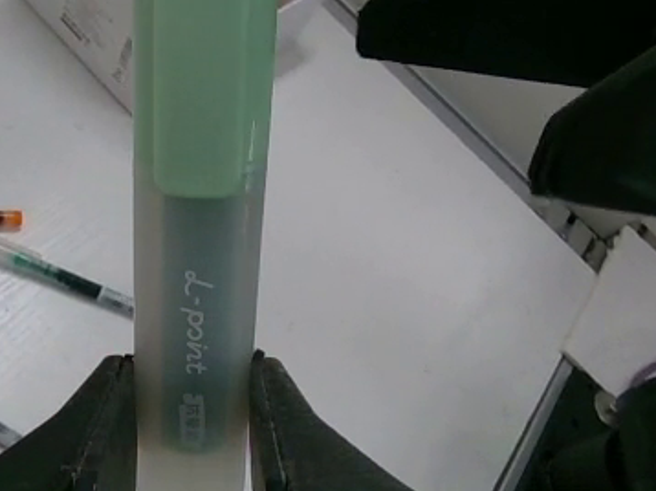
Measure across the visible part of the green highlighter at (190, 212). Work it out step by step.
True span: about 2.2 cm
Opposite edges: (134, 212), (262, 212)
Apparent span = 262 - 134 = 128 px
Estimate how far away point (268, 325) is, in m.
0.473
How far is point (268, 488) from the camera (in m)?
0.087
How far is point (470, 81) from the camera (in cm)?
67.1
